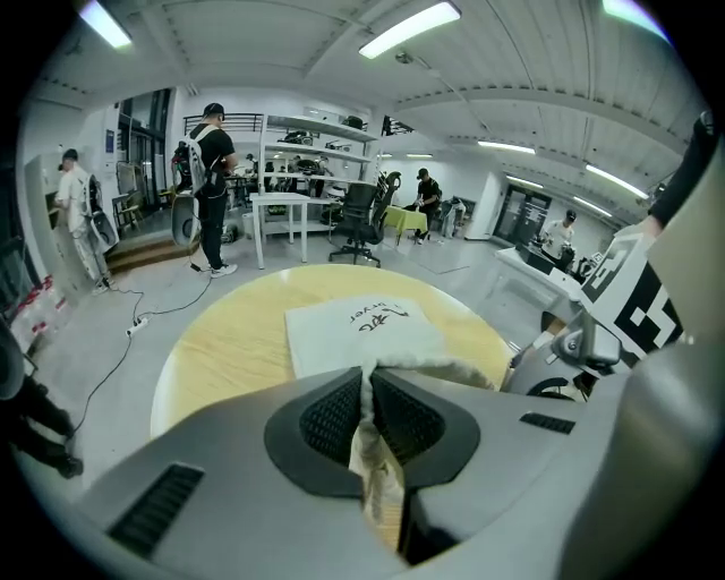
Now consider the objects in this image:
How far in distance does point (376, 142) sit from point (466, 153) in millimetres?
3760

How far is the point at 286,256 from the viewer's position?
2.179 meters

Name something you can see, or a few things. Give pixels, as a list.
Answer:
- bag (360, 332)

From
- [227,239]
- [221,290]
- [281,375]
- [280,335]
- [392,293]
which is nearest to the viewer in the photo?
[281,375]

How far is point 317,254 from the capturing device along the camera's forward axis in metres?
2.395

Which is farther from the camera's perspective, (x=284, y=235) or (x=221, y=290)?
(x=284, y=235)

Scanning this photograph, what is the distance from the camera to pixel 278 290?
34.2cm

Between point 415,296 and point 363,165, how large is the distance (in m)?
3.867

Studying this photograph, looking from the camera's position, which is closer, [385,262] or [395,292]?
[395,292]

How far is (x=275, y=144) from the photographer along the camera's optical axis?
1.806m

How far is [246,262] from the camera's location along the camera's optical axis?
190.2 centimetres

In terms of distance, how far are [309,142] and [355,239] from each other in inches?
69.97

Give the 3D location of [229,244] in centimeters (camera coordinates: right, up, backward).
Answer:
(-211.5, 67.7, -226.6)

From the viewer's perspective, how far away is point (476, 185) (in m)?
4.597

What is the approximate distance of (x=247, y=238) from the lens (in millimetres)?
2533

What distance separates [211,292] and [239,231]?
1.771 metres

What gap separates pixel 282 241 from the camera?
258.4 cm

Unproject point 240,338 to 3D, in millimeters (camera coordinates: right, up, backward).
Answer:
(-191, -80, -229)
